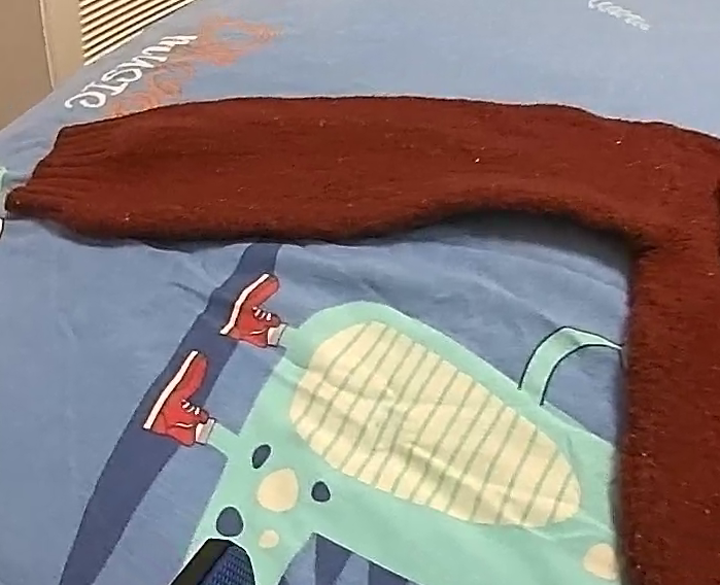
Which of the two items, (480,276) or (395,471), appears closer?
(395,471)

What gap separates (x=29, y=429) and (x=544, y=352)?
25.8cm

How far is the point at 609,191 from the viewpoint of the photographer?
37.2cm

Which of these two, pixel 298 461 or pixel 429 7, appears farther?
pixel 429 7

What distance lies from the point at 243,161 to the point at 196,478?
0.216 metres

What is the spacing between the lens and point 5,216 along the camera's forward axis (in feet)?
1.272

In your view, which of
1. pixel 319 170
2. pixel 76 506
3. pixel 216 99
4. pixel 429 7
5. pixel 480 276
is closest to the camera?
pixel 76 506

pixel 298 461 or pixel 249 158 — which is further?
pixel 249 158

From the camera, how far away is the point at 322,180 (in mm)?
384

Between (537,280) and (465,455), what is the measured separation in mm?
116

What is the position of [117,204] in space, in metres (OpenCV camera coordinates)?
(-0.153, -0.056, 0.375)

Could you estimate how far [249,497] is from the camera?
0.828ft

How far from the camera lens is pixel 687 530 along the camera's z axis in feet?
0.731

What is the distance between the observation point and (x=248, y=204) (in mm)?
371

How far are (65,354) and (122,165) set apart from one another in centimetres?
15.1

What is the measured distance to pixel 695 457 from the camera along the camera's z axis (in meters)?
0.247

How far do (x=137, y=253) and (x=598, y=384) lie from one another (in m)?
0.263

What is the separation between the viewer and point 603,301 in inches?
12.84

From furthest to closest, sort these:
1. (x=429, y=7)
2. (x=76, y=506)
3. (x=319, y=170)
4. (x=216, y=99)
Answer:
(x=429, y=7), (x=216, y=99), (x=319, y=170), (x=76, y=506)

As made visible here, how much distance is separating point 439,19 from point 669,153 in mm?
300

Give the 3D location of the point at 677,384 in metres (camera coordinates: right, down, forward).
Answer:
(0.147, 0.042, 0.268)

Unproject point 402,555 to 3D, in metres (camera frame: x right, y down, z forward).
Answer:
(0.014, 0.103, 0.235)

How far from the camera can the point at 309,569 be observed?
230mm
